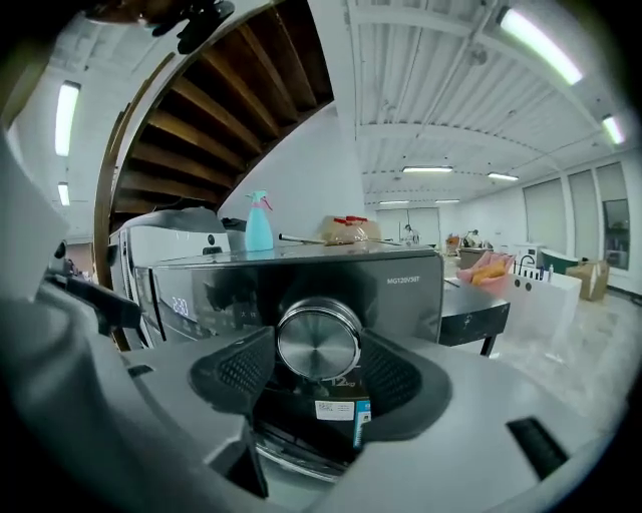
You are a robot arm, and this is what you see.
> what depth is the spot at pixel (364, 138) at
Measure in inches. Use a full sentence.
Relative to the camera, the spot at pixel (364, 138) sits at a depth of 80.1 in.
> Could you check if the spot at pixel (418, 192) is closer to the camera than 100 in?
nope
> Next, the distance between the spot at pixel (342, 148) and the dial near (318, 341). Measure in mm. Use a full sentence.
The vector from the spot at pixel (342, 148) to the dial near (318, 341) has a length of 1976 mm.
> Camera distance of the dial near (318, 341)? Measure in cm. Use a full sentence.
The dial near (318, 341) lies at roughly 8.6 cm from the camera.
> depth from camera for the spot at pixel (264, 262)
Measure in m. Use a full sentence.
Measured from the camera, the spot at pixel (264, 262) is 0.106 m away.
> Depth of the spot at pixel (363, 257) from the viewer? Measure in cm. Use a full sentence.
The spot at pixel (363, 257) has a depth from the camera of 9.8 cm.
